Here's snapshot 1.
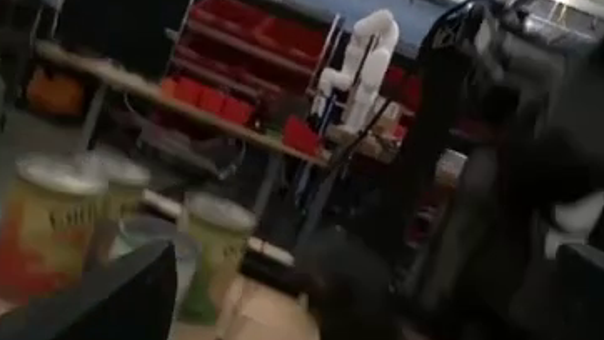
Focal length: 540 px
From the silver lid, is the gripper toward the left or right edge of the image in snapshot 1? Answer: right
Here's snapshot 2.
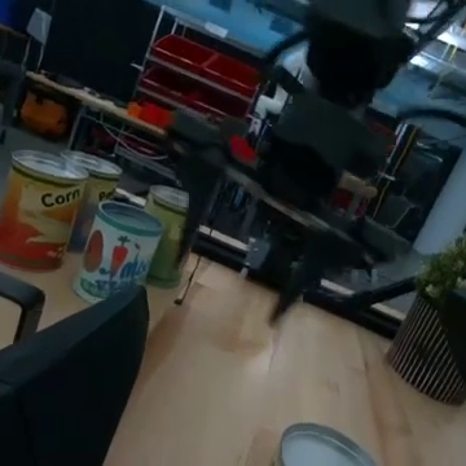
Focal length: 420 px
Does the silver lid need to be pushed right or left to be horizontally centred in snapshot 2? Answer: left
